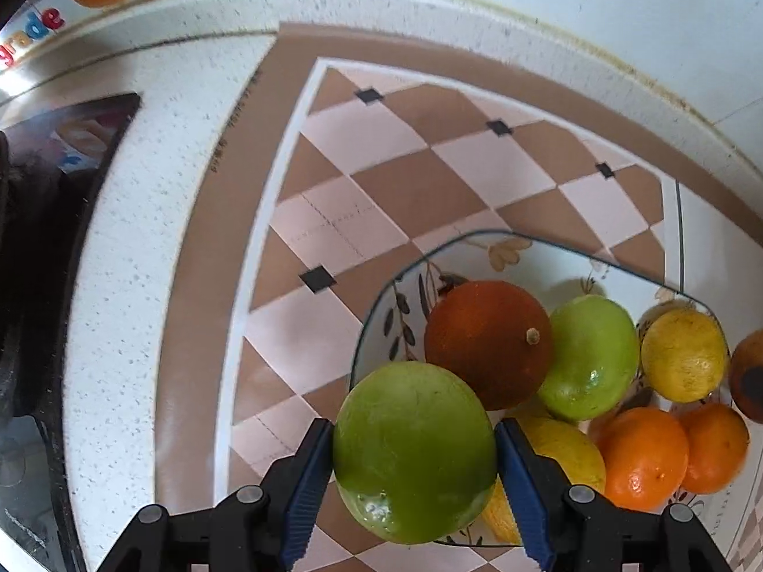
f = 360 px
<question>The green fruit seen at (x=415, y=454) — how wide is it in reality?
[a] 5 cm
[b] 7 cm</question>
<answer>a</answer>
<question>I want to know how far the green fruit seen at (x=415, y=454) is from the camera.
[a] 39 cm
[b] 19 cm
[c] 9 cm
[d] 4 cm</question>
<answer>c</answer>
